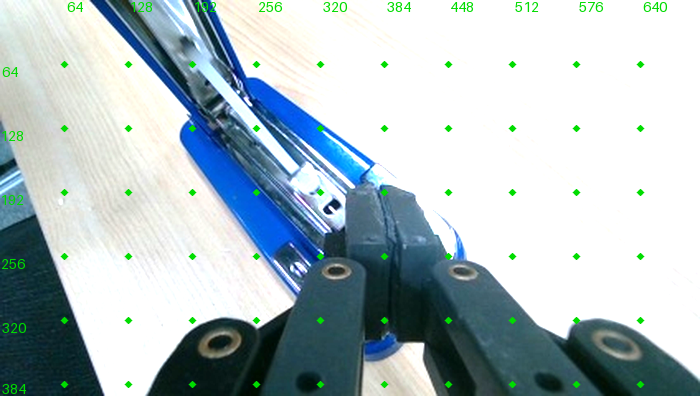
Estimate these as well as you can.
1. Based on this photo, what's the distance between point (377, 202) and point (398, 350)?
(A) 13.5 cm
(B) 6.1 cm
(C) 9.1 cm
B
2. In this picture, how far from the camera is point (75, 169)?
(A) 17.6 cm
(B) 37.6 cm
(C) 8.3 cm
A
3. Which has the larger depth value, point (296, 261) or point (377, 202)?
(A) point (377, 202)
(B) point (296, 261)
B
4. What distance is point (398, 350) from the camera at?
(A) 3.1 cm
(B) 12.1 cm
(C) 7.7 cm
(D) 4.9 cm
B
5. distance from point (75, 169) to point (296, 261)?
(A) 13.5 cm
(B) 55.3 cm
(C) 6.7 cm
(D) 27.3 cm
A
